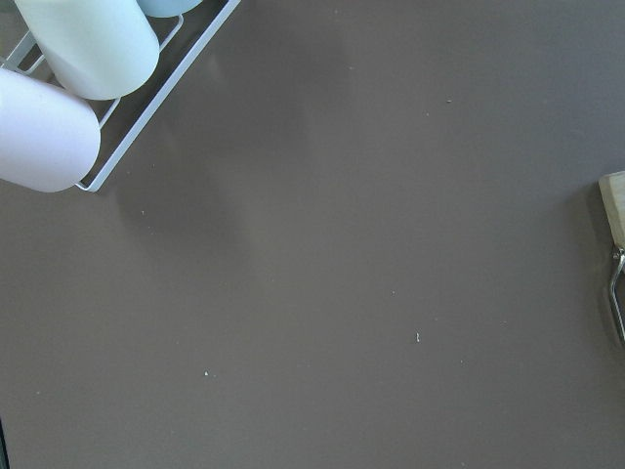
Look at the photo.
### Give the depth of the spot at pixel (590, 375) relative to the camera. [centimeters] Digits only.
38.8

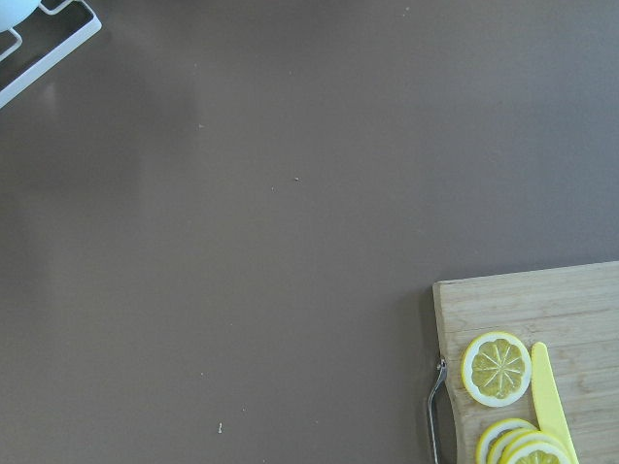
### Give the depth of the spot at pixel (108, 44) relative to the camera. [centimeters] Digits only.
37.4

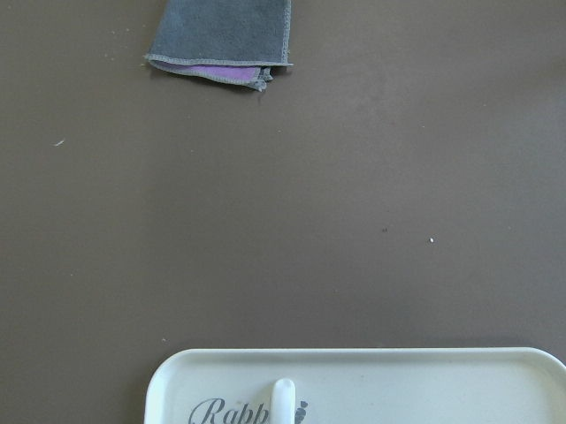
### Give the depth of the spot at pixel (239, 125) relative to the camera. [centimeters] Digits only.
37.4

